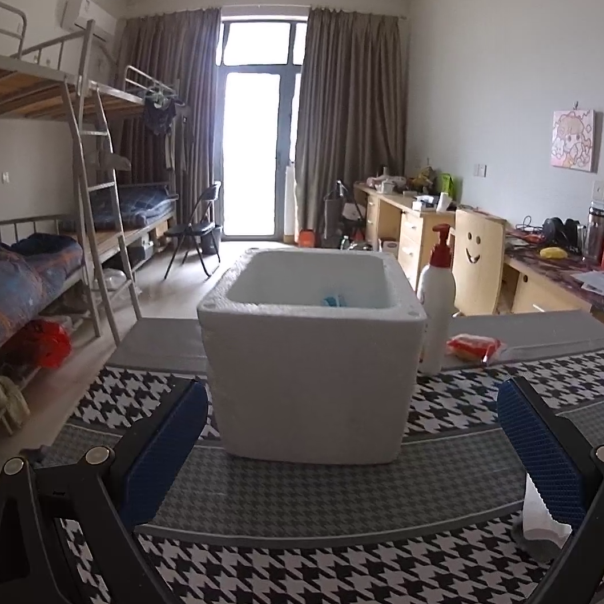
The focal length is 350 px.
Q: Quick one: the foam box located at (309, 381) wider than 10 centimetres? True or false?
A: true
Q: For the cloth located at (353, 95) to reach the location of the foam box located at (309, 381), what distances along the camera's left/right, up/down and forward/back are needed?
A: 5.9 centimetres to the left / 206.4 centimetres down / 319.7 centimetres back
